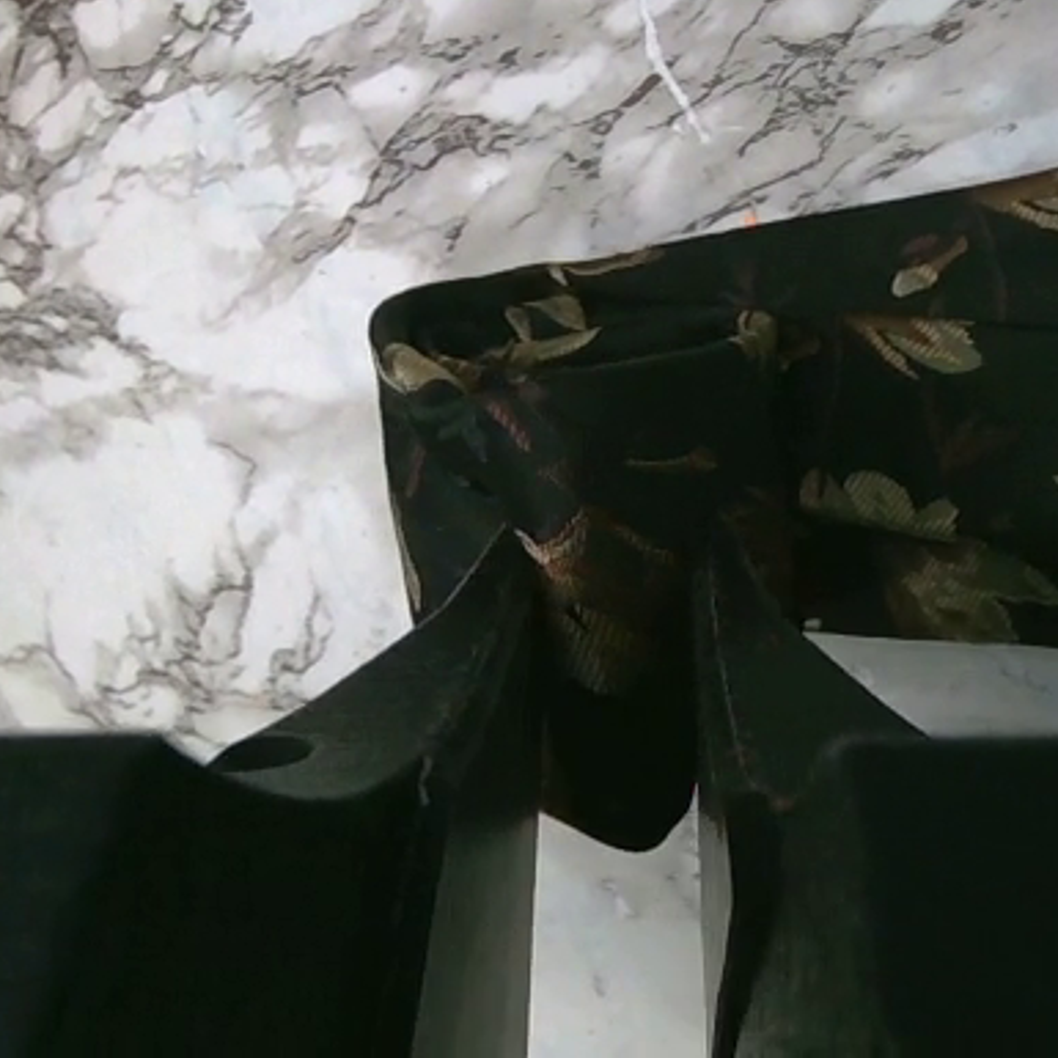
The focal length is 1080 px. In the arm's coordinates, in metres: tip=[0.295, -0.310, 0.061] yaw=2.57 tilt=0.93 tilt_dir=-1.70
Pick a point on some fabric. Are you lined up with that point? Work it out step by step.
Fabric: at (916, 397)
Going straight down, the gripper lands at: (767, 505)
Error right in the image ≈ 0.030 m
Error up in the image ≈ 0.020 m
Image right, in the arm's axes = (cos(yaw), sin(yaw)) = (cos(2.57), sin(2.57)) = (-0.841, 0.541)
Image up, in the arm's axes = (-sin(yaw), cos(yaw)) = (-0.541, -0.841)
Move = error right · image right + error up · image up = 0.030 · (-0.841, 0.541) + 0.020 · (-0.541, -0.841) = (-0.036, -0.001) m
Target = tip + move = (0.295, -0.310) + (-0.036, -0.001) = (0.259, -0.311) m
Length of the move = √((-0.036)² + (-0.001)²) = 0.036 m
Lined up (within 0.02 m)? 0.036 ≥ 0.02, so no
